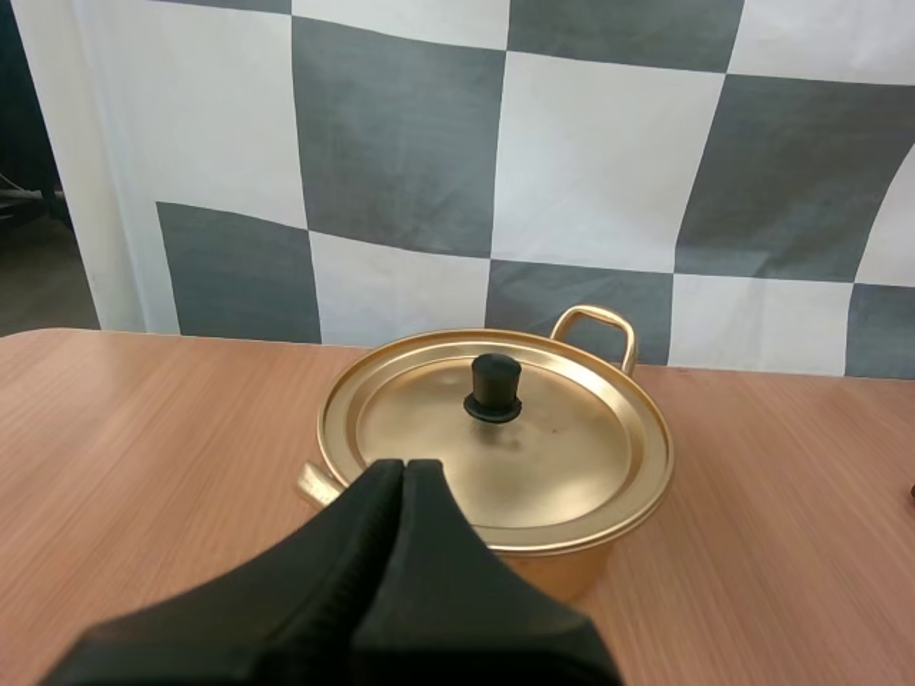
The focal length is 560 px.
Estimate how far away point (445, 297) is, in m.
0.462
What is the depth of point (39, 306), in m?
1.983
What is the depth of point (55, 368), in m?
0.405
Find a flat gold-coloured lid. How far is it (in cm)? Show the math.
Location: (572, 450)
Edge pixels: (301, 477), (662, 414)
Size in the image = sqrt((662 - 301)^2 + (477 - 414)^2) = 366 px
Actual size: about 17.8 cm
Distance from the camera = focal length * actual size / size in the image = 560 * 17.8 / 366 = 27.2 cm
